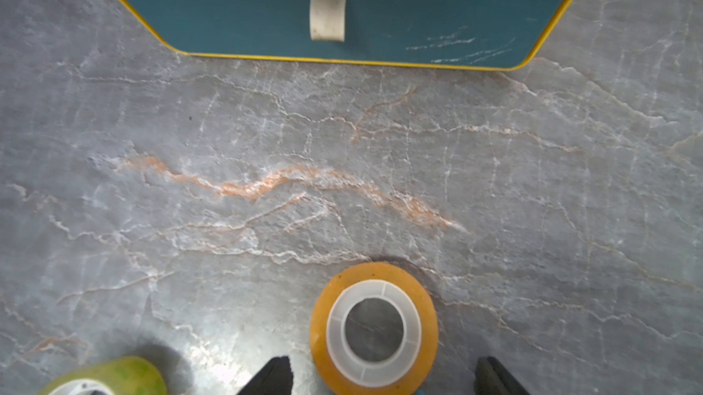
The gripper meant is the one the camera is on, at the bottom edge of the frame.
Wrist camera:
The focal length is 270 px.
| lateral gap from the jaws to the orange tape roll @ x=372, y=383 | left 4 mm |
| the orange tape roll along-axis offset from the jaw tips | 7 mm |
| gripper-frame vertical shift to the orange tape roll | down 15 mm |
